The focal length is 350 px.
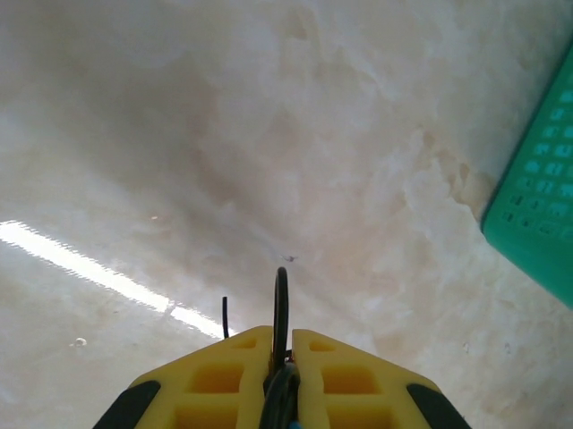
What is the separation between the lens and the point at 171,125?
0.146 meters

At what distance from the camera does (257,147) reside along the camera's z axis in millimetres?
162

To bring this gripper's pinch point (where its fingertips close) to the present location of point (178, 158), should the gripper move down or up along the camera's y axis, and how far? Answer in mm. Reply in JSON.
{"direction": "up", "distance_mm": 59}

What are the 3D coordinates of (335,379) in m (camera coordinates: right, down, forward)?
(0.011, 0.034, 0.073)

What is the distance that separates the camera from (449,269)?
0.235 metres

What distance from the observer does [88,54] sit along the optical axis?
0.419 feet

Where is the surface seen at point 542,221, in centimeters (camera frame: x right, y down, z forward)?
(14.0, 0.2, 18.7)

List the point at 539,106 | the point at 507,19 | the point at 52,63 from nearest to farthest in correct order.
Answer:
the point at 52,63
the point at 507,19
the point at 539,106

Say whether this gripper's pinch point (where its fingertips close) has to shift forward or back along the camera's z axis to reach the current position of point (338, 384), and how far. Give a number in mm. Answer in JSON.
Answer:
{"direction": "back", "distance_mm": 20}

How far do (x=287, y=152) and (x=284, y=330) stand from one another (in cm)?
9.8

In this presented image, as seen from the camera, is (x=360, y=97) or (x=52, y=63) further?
(x=360, y=97)

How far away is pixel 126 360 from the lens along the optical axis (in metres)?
0.170

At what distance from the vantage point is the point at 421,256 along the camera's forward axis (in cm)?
22.1

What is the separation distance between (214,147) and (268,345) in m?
0.099

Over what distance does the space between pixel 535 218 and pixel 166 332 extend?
205mm

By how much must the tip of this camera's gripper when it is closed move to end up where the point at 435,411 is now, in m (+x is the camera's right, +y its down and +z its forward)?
(0.024, -0.003, -0.037)

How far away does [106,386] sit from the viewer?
6.69 inches

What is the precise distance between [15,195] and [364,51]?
16.1 cm

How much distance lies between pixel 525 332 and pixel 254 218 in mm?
269

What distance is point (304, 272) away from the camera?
7.56 inches

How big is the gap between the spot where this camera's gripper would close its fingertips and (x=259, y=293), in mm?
93

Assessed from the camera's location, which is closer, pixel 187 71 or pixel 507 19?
pixel 187 71

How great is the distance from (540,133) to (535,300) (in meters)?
0.152

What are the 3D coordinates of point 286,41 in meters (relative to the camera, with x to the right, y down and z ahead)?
(0.003, -0.077, 0.152)

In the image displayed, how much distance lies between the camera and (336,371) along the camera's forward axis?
0.237 ft

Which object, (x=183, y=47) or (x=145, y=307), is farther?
(x=145, y=307)

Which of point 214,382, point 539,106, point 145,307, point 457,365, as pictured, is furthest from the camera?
point 457,365
